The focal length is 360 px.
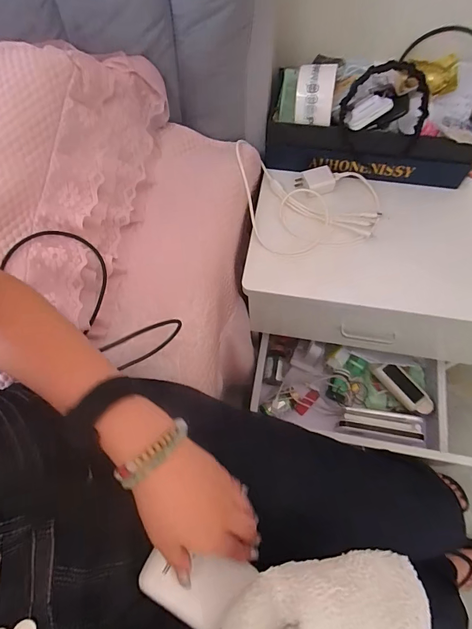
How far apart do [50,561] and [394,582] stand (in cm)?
25.5

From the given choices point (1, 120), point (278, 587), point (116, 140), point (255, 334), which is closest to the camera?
point (278, 587)

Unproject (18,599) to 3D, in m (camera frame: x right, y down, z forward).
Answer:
(-0.145, 0.191, 0.238)

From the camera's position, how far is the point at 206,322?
507 mm

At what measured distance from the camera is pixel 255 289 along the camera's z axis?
0.58 metres

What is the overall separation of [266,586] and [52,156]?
0.51 metres

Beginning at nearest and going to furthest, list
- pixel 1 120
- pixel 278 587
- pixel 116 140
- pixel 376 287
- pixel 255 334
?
pixel 278 587 → pixel 1 120 → pixel 116 140 → pixel 376 287 → pixel 255 334

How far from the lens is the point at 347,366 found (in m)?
0.83

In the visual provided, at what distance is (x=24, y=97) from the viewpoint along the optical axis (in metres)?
0.44

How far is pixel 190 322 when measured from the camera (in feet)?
1.63

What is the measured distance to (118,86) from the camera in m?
0.52

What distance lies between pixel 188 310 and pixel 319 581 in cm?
34.2

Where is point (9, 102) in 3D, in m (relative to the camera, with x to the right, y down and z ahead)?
(-0.274, -0.256, 0.431)

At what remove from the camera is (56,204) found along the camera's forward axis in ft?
1.52

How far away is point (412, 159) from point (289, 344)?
0.44 m

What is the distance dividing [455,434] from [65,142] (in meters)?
1.09

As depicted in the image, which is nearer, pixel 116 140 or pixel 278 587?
pixel 278 587

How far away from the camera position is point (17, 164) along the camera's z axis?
0.43m

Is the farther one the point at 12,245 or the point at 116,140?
the point at 116,140

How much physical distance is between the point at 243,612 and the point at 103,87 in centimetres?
62.2

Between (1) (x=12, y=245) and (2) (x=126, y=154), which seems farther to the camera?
(2) (x=126, y=154)

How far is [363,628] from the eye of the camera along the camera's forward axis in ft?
0.79

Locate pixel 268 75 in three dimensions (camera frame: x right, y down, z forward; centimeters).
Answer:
(5.0, -37.2, 55.5)
